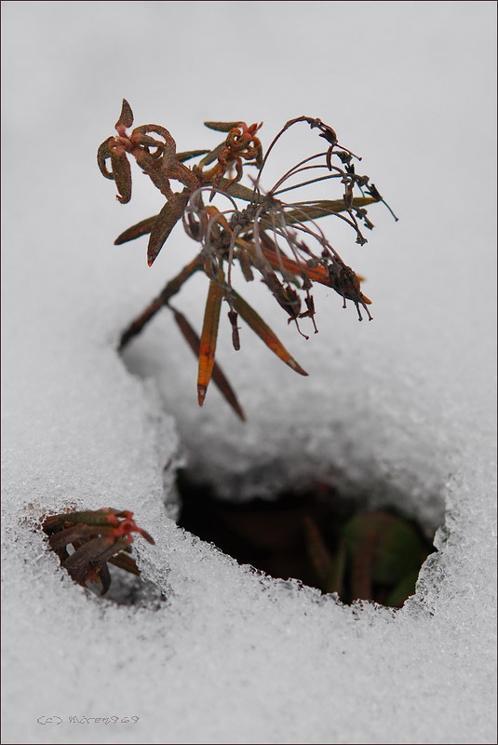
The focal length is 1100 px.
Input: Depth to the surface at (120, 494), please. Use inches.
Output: Close to 10.3 inches.
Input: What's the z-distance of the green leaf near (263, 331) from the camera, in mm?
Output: The depth is 269 millimeters.
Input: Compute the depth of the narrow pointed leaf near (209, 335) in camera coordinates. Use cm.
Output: Looks like 26.2 centimeters.
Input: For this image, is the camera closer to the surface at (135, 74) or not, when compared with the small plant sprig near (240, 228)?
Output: no
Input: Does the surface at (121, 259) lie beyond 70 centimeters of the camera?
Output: no
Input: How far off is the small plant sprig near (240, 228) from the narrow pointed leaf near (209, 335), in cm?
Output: It's about 2.7 centimeters.
